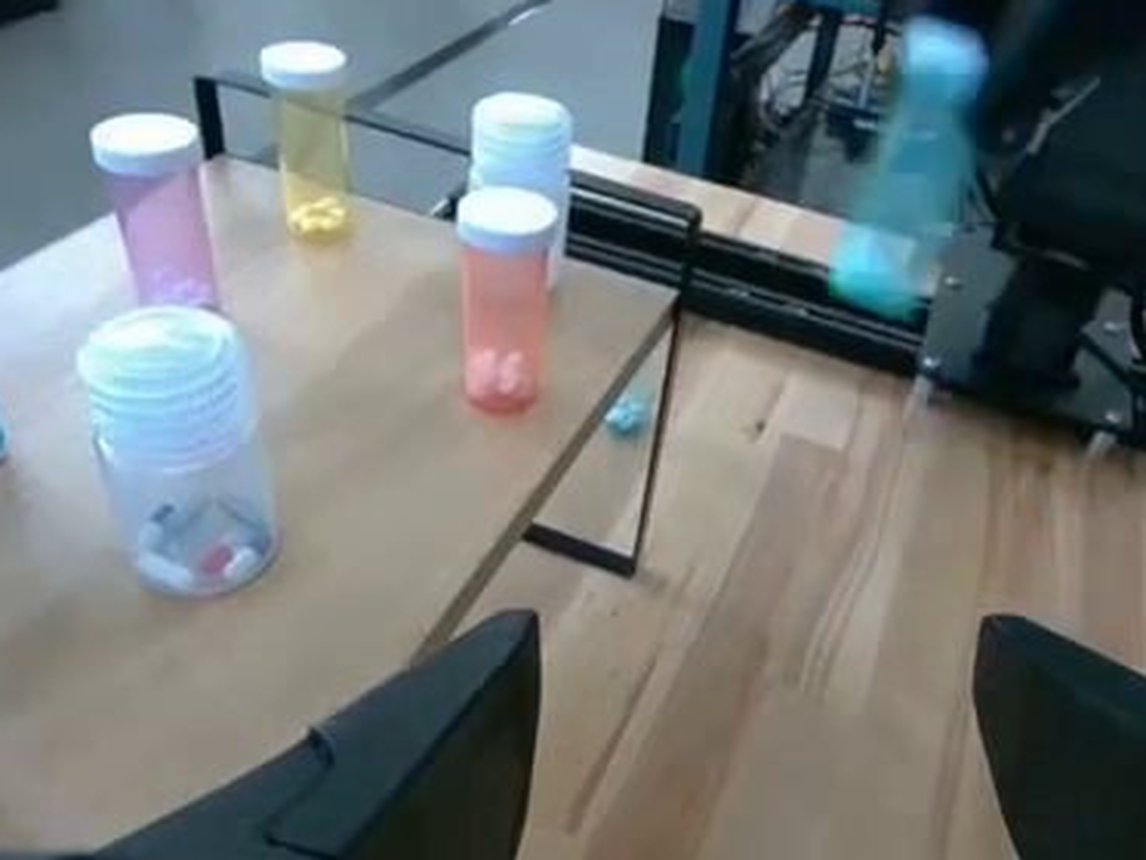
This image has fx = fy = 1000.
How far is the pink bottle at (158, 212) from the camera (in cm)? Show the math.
Real span ≈ 2.3 cm
Endpoints: (119, 218), (204, 207)
Apparent span = √((204 − 119)² + (218 − 207)²) = 86 px
Distance from the camera = focal length × real span ÷ apparent span = 1000 × 2.3 ÷ 86 = 26.7 cm
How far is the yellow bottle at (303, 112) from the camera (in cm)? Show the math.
Real span ≈ 6.6 cm
Endpoints: (302, 41), (306, 238)
Apparent span = √((306 − 302)² + (238 − 41)²) = 197 px
Distance from the camera = focal length × real span ÷ apparent span = 1000 × 6.6 ÷ 197 = 33.5 cm
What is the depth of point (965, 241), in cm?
70.4
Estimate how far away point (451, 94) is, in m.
2.87
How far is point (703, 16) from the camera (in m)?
1.60
